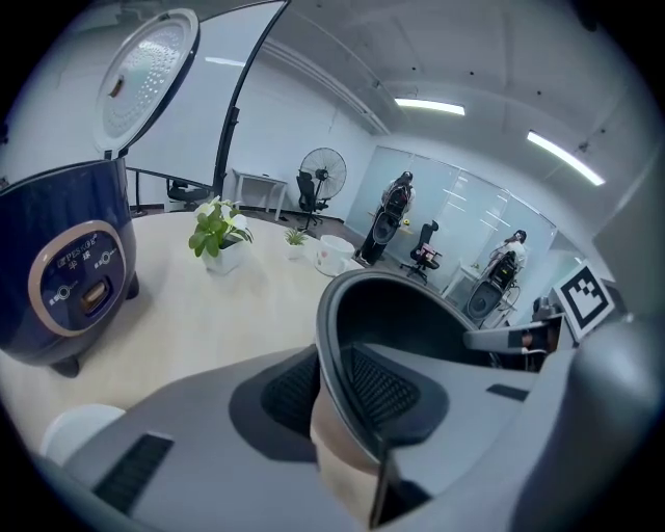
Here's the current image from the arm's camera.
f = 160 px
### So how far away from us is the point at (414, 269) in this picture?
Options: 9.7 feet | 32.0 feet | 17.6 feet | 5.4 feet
9.7 feet

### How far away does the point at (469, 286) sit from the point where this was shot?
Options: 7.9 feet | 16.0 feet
7.9 feet

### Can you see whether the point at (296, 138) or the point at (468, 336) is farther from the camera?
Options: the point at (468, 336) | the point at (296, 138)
the point at (296, 138)

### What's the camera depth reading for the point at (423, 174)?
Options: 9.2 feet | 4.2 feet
9.2 feet

